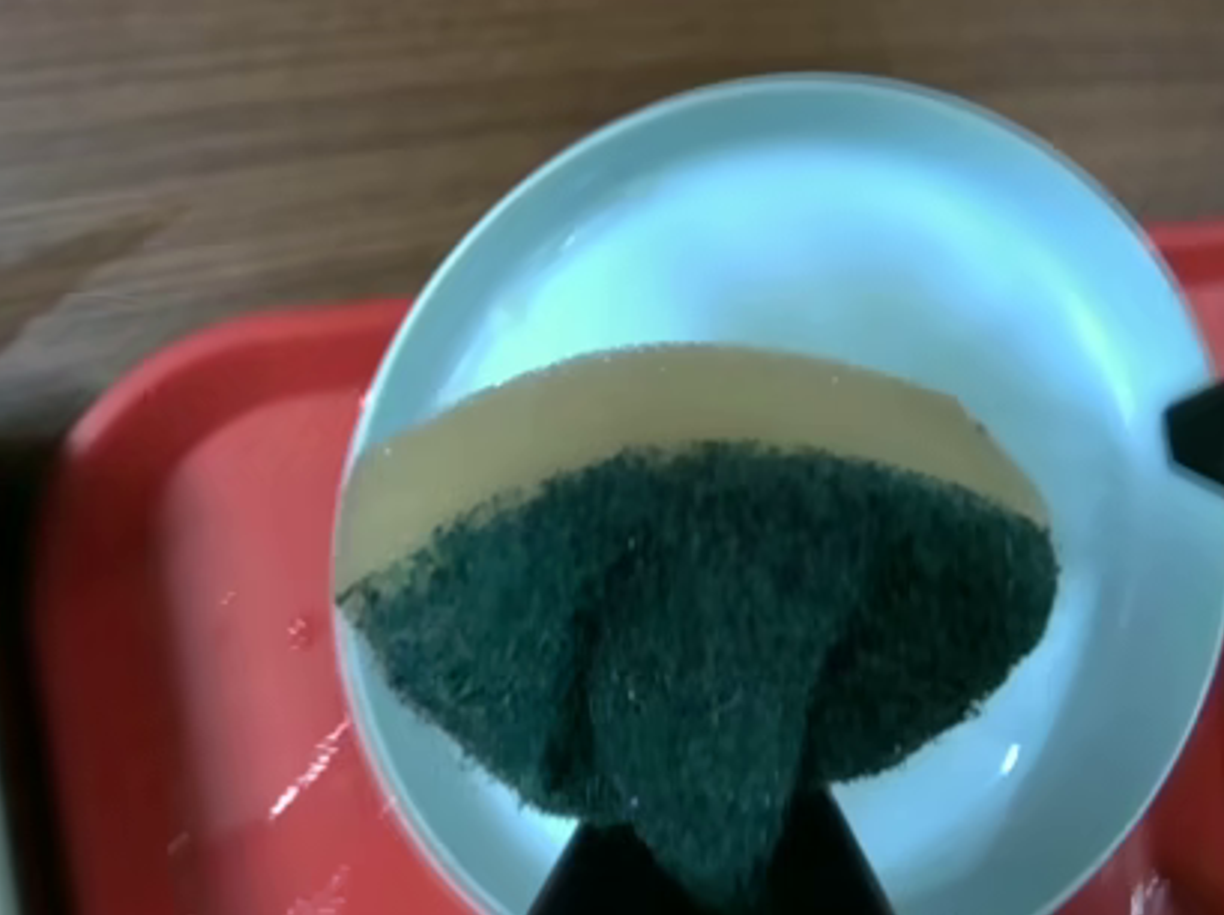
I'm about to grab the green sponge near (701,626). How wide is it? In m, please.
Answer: 0.036 m.
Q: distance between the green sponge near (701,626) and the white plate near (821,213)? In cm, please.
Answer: 15.0 cm.
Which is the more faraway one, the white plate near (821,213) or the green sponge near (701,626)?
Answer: The white plate.
